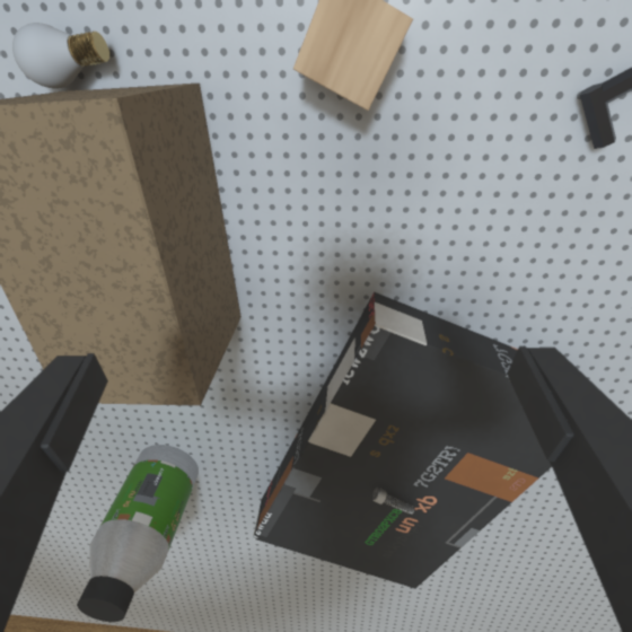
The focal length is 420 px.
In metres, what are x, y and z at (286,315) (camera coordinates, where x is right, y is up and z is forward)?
(-0.019, 0.000, 0.263)

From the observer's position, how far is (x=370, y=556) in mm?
332

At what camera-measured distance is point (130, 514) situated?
0.946 feet

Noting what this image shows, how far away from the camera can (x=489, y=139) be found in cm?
20.0

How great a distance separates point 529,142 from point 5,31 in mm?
250

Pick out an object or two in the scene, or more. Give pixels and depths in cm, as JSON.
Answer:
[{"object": "bottle", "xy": [138, 530], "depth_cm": 28.1}, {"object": "block", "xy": [352, 46], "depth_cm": 15.8}, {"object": "bolt", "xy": [392, 500], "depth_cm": 28.3}, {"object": "bulb", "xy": [55, 53], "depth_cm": 17.9}, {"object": "box", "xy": [117, 237], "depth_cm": 15.6}]

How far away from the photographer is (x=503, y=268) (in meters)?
0.23

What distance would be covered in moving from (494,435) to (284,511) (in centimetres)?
16.0

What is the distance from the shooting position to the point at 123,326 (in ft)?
0.58

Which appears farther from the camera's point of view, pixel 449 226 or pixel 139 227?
pixel 449 226

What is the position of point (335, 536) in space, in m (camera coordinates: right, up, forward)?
(0.015, -0.168, 0.321)

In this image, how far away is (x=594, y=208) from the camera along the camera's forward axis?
0.21 metres

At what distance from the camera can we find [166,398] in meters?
0.20

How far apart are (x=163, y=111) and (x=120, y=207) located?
43mm

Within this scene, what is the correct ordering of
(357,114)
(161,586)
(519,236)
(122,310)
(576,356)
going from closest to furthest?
1. (122,310)
2. (357,114)
3. (519,236)
4. (576,356)
5. (161,586)

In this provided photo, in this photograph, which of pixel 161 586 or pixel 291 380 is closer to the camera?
pixel 291 380

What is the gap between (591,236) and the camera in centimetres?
22.0

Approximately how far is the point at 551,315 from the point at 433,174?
0.11 metres
